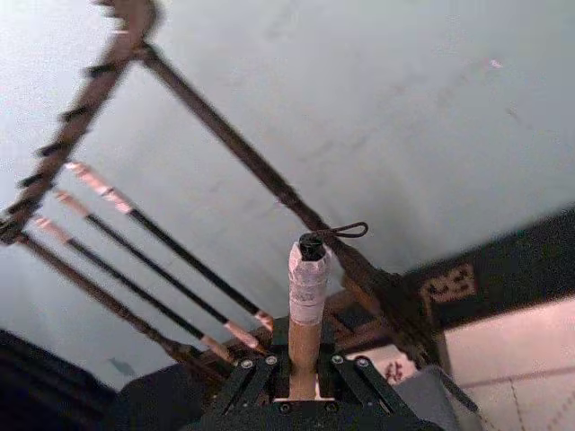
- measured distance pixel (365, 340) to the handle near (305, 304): 20 centimeters
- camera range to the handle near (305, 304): 13 centimeters
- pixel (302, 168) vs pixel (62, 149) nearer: pixel (62, 149)
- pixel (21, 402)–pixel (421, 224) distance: 97 centimeters
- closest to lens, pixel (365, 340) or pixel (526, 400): pixel (526, 400)
